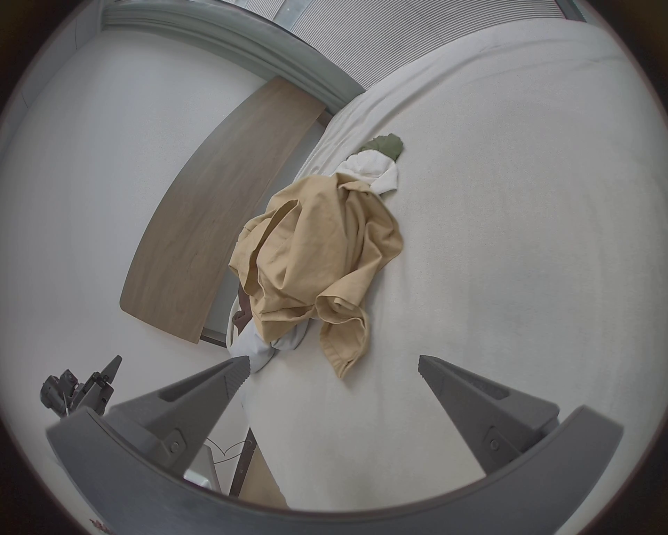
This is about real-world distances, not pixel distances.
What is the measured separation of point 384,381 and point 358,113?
2.687 ft

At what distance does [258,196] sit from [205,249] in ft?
1.084

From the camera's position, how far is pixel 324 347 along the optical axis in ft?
0.663

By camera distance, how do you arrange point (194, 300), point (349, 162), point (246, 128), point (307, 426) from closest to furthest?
1. point (307, 426)
2. point (349, 162)
3. point (194, 300)
4. point (246, 128)

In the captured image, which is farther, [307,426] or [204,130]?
[204,130]

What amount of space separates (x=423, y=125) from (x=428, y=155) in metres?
0.095

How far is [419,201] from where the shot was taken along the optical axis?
0.651ft

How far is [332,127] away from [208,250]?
83.9 cm

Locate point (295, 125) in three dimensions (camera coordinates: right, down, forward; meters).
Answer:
(-0.210, -0.787, 0.832)

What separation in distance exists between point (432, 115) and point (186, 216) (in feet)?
2.834

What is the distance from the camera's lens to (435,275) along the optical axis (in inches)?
6.00

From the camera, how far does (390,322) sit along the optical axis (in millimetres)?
166

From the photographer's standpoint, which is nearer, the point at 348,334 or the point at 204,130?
the point at 348,334

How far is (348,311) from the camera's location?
0.589 ft

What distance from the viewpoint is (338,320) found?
0.183 m

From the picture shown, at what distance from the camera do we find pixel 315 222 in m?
0.177

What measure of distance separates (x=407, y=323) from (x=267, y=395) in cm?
29.0

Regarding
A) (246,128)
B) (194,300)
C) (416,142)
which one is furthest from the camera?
(246,128)

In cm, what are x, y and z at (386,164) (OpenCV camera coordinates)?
(8.3, -16.1, 25.2)

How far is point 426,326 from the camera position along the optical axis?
0.139 metres

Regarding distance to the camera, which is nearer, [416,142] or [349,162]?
[416,142]

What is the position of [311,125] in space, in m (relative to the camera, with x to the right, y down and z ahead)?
(-0.128, -0.831, 0.884)

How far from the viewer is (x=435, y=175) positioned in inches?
7.54
